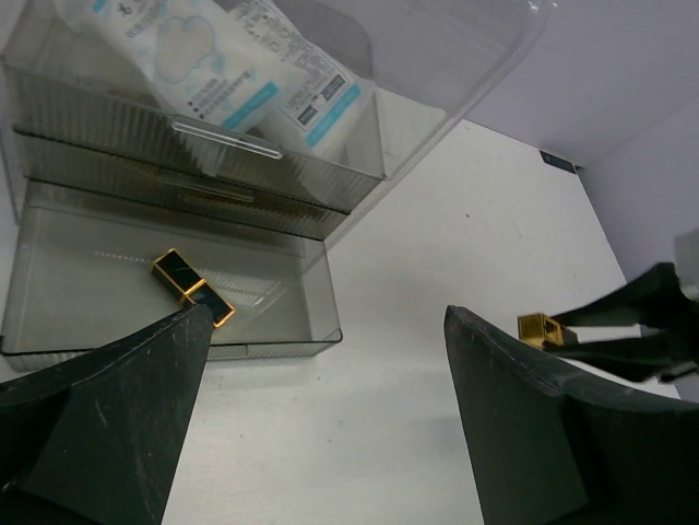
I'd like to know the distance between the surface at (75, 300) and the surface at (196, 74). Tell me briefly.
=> Best guess: 19.5 centimetres.
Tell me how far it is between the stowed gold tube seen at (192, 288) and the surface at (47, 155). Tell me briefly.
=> roughly 13.8 centimetres
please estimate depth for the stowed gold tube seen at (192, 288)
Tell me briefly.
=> 35.6 centimetres or so.
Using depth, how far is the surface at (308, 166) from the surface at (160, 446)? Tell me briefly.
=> About 22.6 centimetres.
